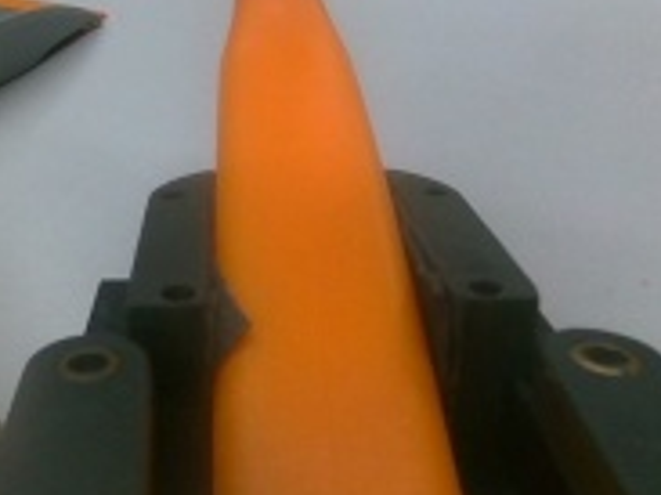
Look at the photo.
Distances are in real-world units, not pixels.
The distance from the point at (x=261, y=395) to the point at (x=521, y=475) is 2.6 cm.
Measured in 3D, the distance from the point at (x=395, y=377) to the point at (x=218, y=305) is 2.0 cm.
Looking through the camera, the point at (x=395, y=377) is about 7.8 cm away.
The camera sees the point at (x=261, y=395) at a depth of 7.6 cm.
The point at (x=218, y=305) has a depth from the camera of 8.3 cm.
Of the point at (x=576, y=254) and the point at (x=352, y=330), the lower depth value goes to the point at (x=352, y=330).
From the point at (x=576, y=254) to the point at (x=352, y=330) it is 11.9 cm.
The range from the camera to the point at (x=265, y=493) is 7.0 cm.
